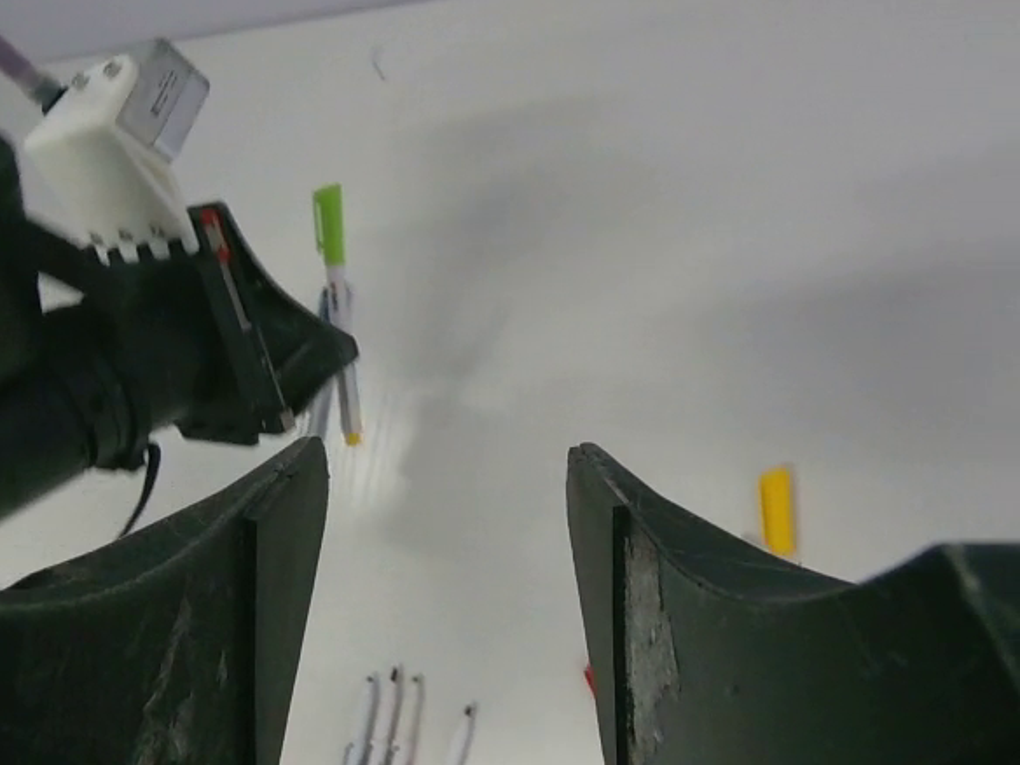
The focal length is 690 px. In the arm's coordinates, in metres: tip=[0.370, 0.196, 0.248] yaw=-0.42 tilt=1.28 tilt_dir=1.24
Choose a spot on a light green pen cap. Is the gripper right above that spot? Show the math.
Light green pen cap: at (327, 198)
Spot straight below the gripper: (602, 564)
Gap right in the picture ≈ -0.113 m
Gap up in the picture ≈ 0.173 m
Picture right, in the arm's axes = (cos(yaw), sin(yaw)) = (cos(-0.42), sin(-0.42)) = (0.913, -0.408)
Picture up, in the arm's axes = (-sin(yaw), cos(yaw)) = (0.408, 0.913)
Move = gap right * picture right + gap up * picture up = -0.113 * (0.913, -0.408) + 0.173 * (0.408, 0.913) = (-0.033, 0.204) m
Target = tip + move = (0.370, 0.196) + (-0.033, 0.204) = (0.337, 0.400) m
Length of the move = sqrt((-0.033)^2 + 0.204^2) = 0.207 m
Lined up (within 0.02 m)? 0.207 >= 0.02, so no
